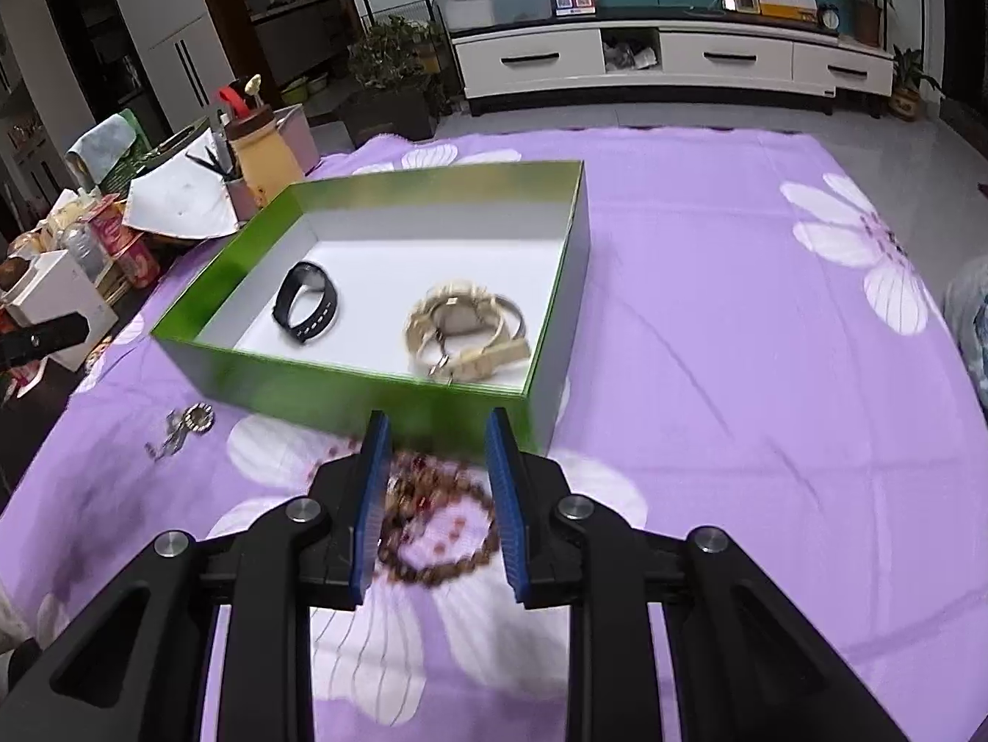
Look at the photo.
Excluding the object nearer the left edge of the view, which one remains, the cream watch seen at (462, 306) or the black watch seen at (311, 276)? the cream watch
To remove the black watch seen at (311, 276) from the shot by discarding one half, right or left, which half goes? left
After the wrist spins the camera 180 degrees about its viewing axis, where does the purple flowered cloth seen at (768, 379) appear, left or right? left
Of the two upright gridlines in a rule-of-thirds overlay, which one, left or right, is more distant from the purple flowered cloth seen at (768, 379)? left
